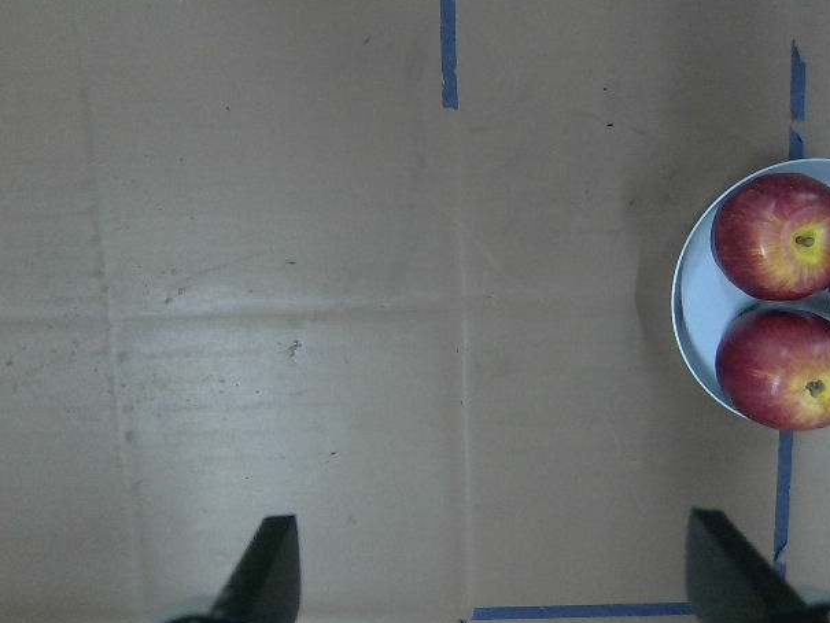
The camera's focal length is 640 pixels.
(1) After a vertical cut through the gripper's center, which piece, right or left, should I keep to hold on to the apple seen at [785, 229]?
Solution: Right.
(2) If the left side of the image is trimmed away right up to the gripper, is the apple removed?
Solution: No.
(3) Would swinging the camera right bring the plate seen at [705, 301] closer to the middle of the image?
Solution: Yes.
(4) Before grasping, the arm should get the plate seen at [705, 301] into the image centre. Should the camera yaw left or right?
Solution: Right.
